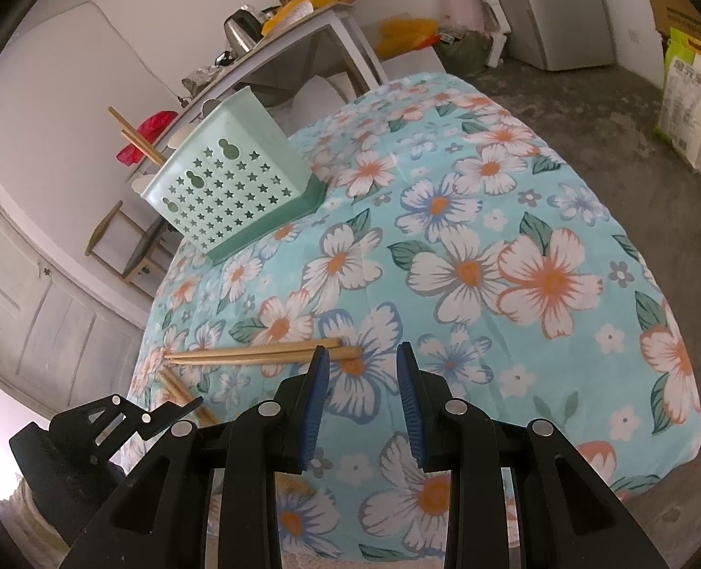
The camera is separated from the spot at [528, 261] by 6 in.
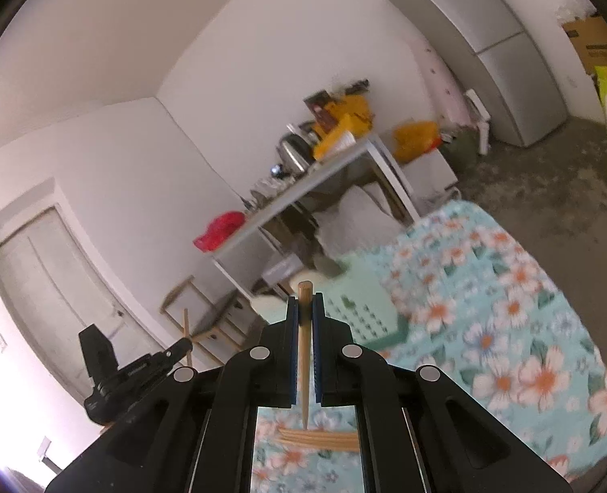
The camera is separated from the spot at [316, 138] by 50 in.
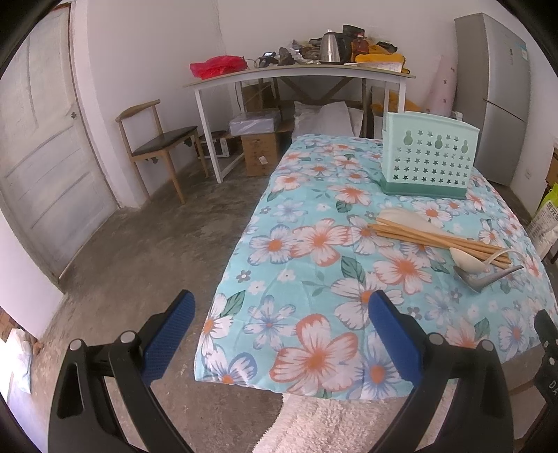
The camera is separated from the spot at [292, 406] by 7 in.
